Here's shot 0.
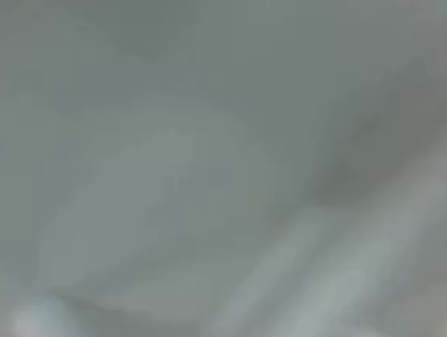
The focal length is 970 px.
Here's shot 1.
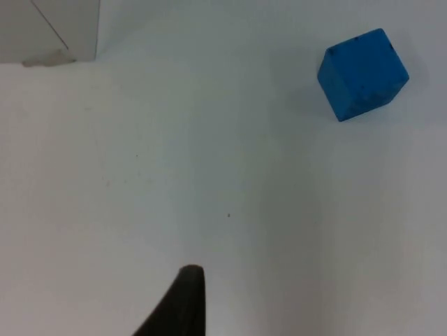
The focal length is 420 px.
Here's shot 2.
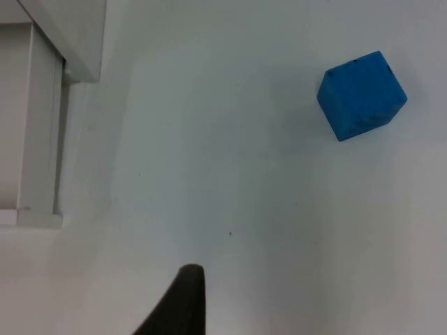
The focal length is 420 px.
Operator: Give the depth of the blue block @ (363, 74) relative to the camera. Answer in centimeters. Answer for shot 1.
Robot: 34.0 cm
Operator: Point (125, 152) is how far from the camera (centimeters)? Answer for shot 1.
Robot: 39.1 cm
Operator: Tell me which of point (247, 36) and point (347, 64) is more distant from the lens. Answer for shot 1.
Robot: point (247, 36)
